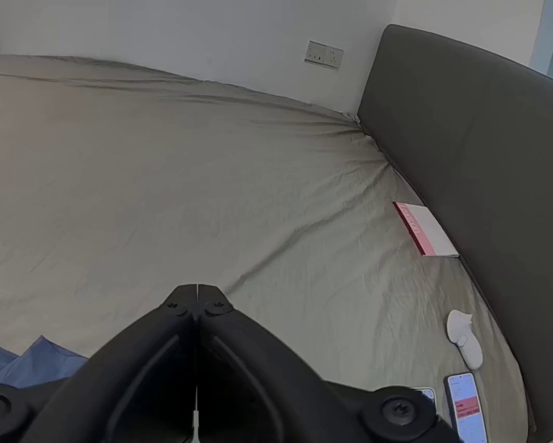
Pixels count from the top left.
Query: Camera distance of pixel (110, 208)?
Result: 49.4 centimetres
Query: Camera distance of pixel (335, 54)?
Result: 122.6 centimetres
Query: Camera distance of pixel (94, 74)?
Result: 94.1 centimetres
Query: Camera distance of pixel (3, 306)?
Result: 28.2 centimetres
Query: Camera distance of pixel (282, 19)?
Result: 109.2 centimetres
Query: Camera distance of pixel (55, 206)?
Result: 44.1 centimetres
